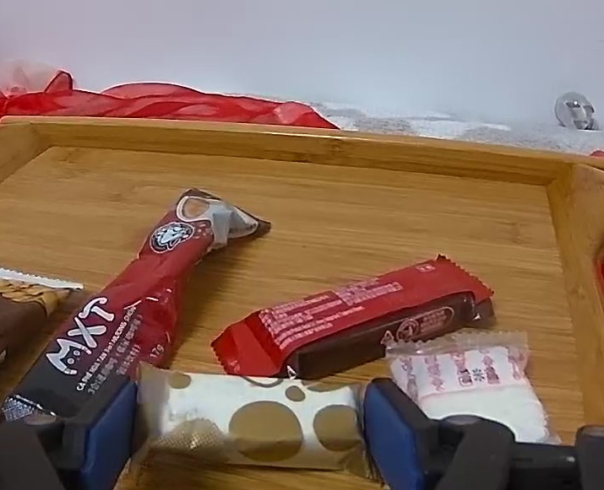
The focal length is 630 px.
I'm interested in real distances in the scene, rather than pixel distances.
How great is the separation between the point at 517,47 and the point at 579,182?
0.831 ft

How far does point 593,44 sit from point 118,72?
0.432 meters

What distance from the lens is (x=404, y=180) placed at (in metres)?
0.312

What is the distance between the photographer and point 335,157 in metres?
0.328

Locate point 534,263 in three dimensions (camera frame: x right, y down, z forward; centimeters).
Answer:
(9.5, 0.8, 24.5)

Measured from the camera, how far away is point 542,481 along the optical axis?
8.6 cm

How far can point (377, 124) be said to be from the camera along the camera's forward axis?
16.32 inches

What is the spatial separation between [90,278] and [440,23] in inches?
14.84

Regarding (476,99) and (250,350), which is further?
(476,99)

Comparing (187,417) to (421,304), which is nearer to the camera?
(187,417)

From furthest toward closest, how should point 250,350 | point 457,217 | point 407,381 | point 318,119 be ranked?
point 318,119, point 457,217, point 250,350, point 407,381

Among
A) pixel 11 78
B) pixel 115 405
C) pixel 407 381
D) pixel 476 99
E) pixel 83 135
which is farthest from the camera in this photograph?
pixel 11 78

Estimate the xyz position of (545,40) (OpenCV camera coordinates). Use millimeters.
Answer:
(205, -169, 479)

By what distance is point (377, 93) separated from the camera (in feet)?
1.747

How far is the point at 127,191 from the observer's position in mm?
309

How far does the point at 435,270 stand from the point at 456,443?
12.1cm

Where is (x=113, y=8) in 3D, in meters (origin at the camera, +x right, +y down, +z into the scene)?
(-0.172, -0.220, 0.536)

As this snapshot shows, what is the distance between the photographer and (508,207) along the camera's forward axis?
11.26 inches

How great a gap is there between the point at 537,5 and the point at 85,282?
41.8cm

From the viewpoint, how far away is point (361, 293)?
0.658ft

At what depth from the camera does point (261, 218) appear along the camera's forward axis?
27.9cm

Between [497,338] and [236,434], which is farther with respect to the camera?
[497,338]

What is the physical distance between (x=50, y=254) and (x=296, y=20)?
0.340 meters
